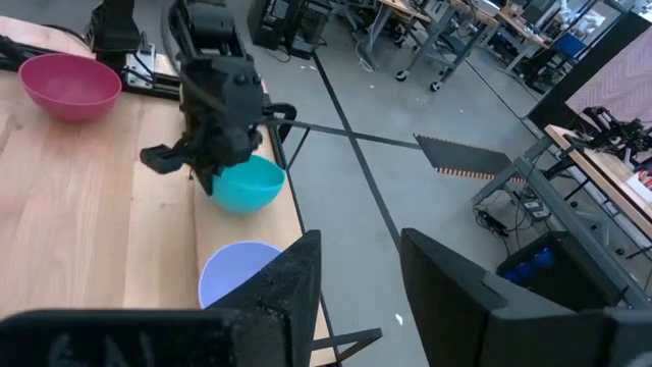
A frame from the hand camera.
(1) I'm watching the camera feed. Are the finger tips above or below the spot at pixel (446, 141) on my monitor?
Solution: In the camera image, the finger tips are below the spot at pixel (446, 141).
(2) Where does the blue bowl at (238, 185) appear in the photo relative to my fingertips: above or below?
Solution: In the photo, the blue bowl at (238, 185) is above the fingertips.
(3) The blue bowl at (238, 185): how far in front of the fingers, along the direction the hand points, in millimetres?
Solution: Looking down the gripper's axis, the fingertips are behind the blue bowl at (238, 185) by 388 millimetres.
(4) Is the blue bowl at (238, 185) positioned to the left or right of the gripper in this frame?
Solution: To line up with the blue bowl at (238, 185), the gripper must shift left.
